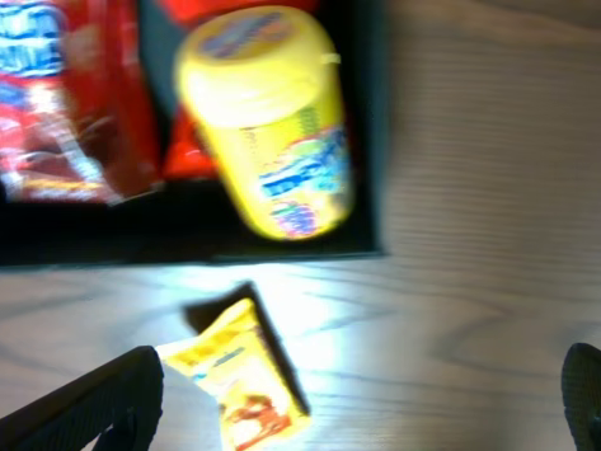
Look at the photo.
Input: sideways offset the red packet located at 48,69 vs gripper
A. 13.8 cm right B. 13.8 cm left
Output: B. 13.8 cm left
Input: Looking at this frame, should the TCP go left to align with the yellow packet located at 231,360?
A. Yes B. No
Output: A. Yes
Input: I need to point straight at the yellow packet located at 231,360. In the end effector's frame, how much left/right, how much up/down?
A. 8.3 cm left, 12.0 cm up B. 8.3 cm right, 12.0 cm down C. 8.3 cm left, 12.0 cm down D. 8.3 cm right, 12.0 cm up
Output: C. 8.3 cm left, 12.0 cm down
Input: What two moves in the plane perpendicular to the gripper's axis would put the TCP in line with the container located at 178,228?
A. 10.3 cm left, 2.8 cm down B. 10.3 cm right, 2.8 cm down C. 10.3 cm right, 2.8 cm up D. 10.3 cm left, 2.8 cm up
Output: A. 10.3 cm left, 2.8 cm down
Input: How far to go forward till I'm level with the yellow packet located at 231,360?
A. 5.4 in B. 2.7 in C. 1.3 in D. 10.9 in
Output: A. 5.4 in
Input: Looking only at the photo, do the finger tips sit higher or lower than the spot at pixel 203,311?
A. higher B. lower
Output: B. lower
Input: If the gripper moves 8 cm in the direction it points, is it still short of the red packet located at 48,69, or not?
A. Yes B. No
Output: A. Yes
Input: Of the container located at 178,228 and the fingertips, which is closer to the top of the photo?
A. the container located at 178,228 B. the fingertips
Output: A. the container located at 178,228
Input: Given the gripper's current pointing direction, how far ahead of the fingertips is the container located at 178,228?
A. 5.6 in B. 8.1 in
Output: A. 5.6 in
